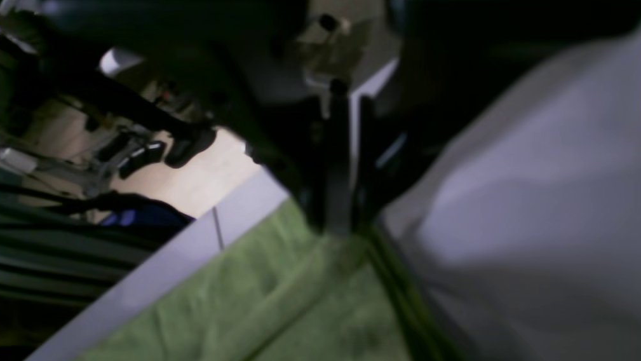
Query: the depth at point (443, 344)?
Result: 10.7 cm
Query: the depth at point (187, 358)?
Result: 16.7 cm
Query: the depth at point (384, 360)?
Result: 11.5 cm
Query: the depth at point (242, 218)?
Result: 19.4 cm
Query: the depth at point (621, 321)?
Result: 8.5 cm
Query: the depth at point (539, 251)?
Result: 10.3 cm
